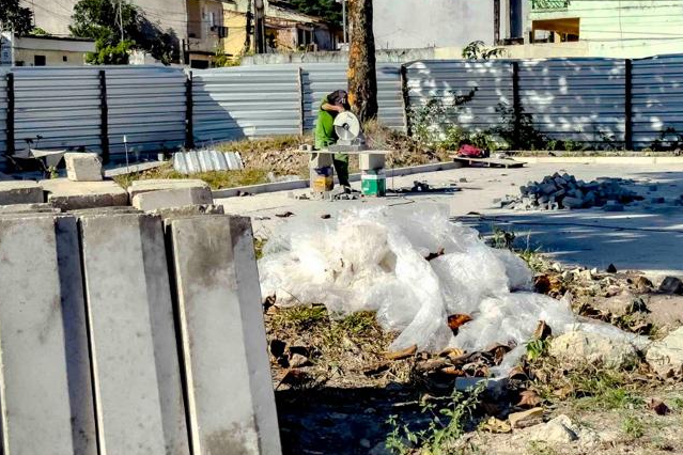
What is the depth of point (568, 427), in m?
5.234
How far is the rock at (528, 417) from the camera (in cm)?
547.3
